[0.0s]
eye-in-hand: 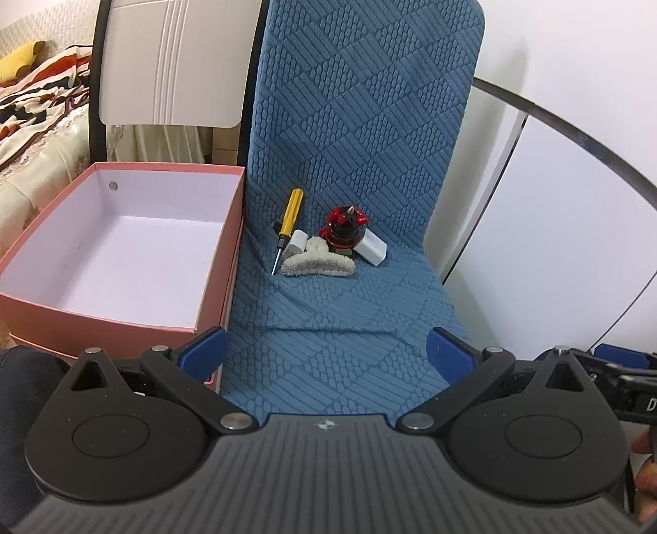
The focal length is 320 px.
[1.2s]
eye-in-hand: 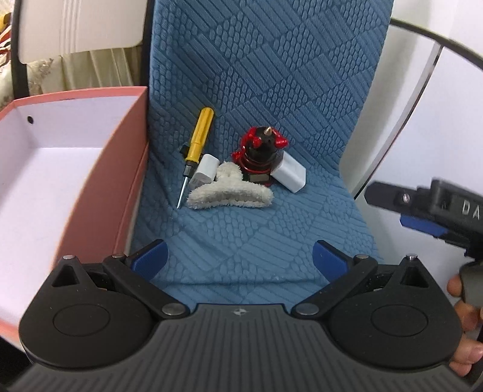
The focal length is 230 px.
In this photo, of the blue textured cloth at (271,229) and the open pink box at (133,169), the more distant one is the blue textured cloth.
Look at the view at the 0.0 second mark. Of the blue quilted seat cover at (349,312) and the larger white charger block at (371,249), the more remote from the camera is the larger white charger block.
